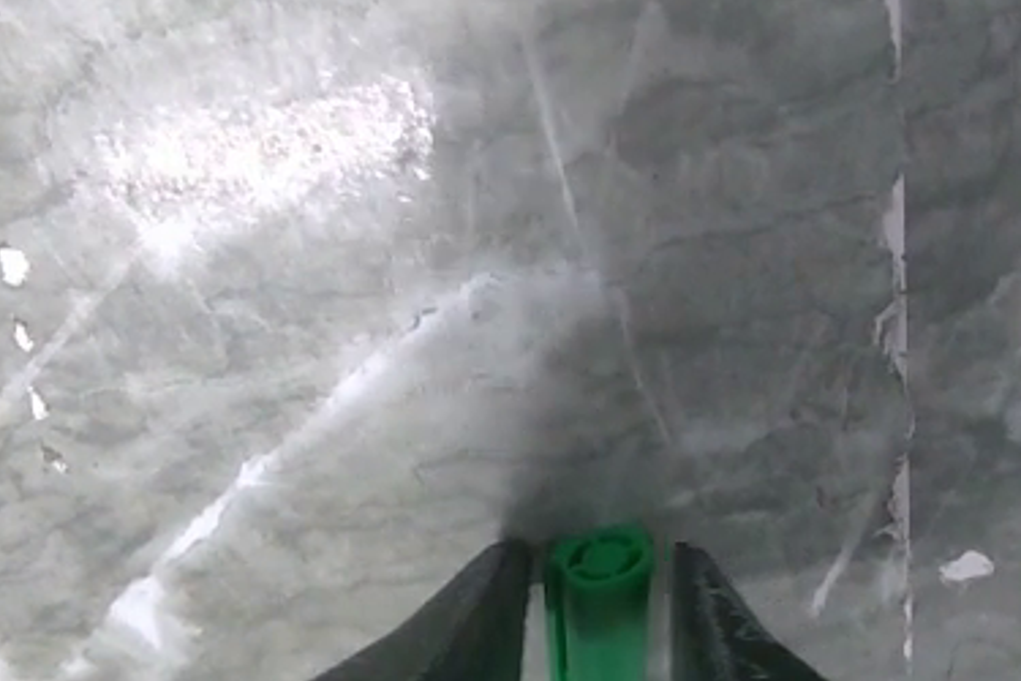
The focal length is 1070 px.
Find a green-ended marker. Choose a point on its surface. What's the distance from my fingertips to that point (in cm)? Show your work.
Where the fingertips would meet: pixel (596, 564), depth ≈ 14.9 cm
Green-ended marker: pixel (597, 567), depth ≈ 14.4 cm
Forward = object depth − fingertip depth = 14.4 − 14.9 = -0.5 cm
Right of the fingertips ≈ 0.0 cm
Down from the fingertips ≈ 0.0 cm
Total distance = √(forward² + right² + down²) = √((-0.5)² + 0.0² + 0.0²) = 0.5 cm
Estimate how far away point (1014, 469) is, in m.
0.140
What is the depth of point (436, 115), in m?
0.111
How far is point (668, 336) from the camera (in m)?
0.128
